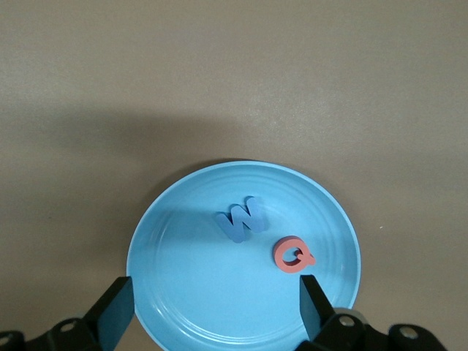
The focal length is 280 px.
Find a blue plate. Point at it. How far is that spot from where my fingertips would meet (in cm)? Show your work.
Where the fingertips would meet: pixel (216, 279), depth ~ 16.4 cm
Blue plate: pixel (212, 292), depth ~ 26.0 cm
Ahead = object depth - fingertip depth = 26.0 - 16.4 = 9.6 cm
Right of the fingertips ~ -1.1 cm
Down from the fingertips ~ 4.7 cm
Straight-line distance = sqrt(ahead**2 + right**2 + down**2) = sqrt(9.6**2 + (-1.1)**2 + 4.7**2) = 10.7 cm
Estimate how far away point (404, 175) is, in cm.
25.4
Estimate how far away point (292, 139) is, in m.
0.244
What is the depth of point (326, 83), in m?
0.237
